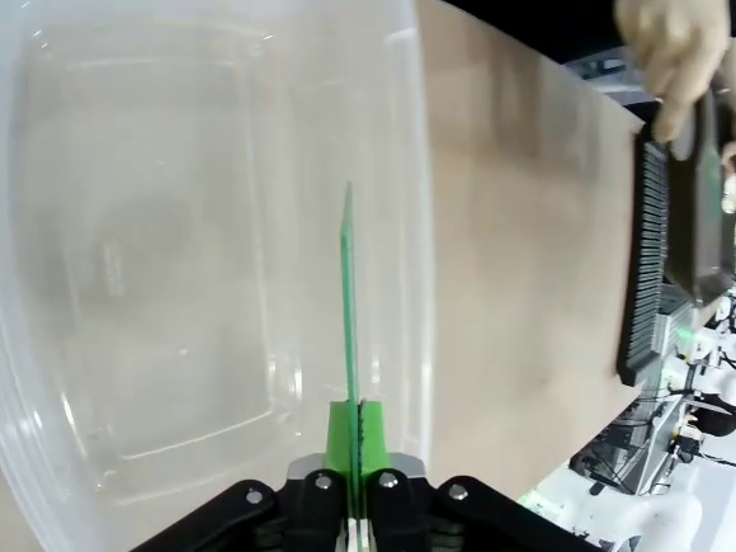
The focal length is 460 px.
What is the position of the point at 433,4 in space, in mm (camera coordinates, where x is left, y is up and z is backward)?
(-58, 239, -352)

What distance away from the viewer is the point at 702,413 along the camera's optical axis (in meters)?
2.230

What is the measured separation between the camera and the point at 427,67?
1.165 feet

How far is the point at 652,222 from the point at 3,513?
0.965 meters

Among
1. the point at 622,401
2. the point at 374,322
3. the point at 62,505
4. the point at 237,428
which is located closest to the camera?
the point at 62,505

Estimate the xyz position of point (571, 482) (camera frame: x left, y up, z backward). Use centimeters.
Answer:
(-44.4, -44.4, -85.4)

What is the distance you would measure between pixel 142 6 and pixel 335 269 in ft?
0.705

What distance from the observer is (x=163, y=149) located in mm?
233

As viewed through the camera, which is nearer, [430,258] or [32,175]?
[32,175]

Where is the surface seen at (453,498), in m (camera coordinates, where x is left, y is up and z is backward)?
(-0.020, -0.052, -0.098)

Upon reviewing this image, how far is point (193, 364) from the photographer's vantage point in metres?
0.260

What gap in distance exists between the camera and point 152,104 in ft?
0.737

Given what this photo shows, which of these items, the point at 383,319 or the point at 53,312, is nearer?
the point at 53,312

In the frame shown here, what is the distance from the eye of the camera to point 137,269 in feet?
0.762

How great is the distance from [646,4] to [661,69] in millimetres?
48

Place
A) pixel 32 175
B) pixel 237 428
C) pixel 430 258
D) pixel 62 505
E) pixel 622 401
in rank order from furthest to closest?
pixel 622 401 → pixel 430 258 → pixel 237 428 → pixel 62 505 → pixel 32 175

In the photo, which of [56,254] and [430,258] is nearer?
[56,254]

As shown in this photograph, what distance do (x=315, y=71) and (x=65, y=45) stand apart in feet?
0.537

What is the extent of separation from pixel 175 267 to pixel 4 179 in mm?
112

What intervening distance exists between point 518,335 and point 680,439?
2562 millimetres

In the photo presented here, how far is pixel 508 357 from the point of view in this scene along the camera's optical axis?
490 millimetres

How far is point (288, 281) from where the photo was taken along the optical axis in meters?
0.297

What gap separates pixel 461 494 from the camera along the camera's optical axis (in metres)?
0.099
